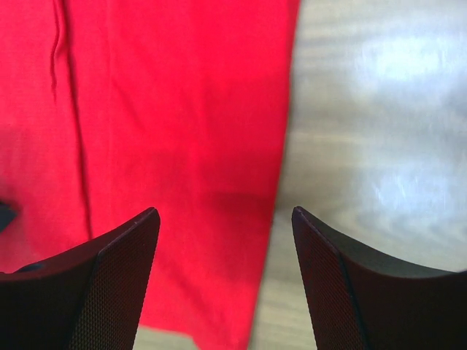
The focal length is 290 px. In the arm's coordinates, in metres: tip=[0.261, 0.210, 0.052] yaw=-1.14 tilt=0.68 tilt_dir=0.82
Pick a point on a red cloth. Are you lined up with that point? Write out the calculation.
Red cloth: at (140, 105)
Going straight down, the gripper lands at: (242, 193)
Error right in the picture ≈ -0.066 m
Error up in the picture ≈ 0.056 m
Picture right, in the arm's axes = (cos(yaw), sin(yaw)) = (cos(-1.14), sin(-1.14)) = (0.418, -0.909)
Picture up, in the arm's axes = (-sin(yaw), cos(yaw)) = (0.909, 0.418)
Move = error right × picture right + error up × picture up = -0.066 × (0.418, -0.909) + 0.056 × (0.909, 0.418) = (0.023, 0.083) m
Target = tip + move = (0.261, 0.210) + (0.023, 0.083) = (0.284, 0.293) m
Distance to move = √(0.023² + 0.083²) = 0.086 m
Lined up (within 0.02 m)? 0.086 ≥ 0.02, so no
